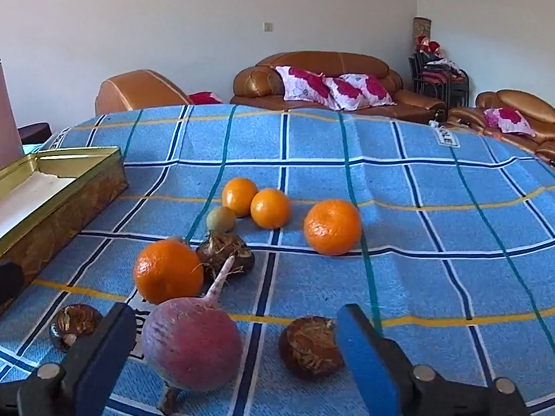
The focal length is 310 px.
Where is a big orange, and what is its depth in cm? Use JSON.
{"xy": [333, 221], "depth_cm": 23.4}
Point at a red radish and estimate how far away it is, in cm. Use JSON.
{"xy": [192, 343], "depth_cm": 13.4}
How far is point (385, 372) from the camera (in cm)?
7.0
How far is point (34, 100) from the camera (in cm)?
198.0
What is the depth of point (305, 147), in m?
0.383
